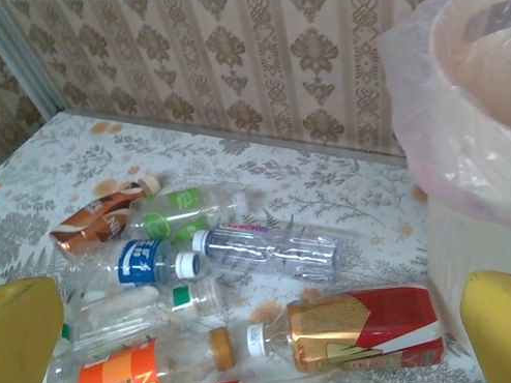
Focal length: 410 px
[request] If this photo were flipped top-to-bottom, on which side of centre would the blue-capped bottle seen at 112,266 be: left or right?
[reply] left
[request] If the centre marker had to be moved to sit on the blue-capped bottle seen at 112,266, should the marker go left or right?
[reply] left
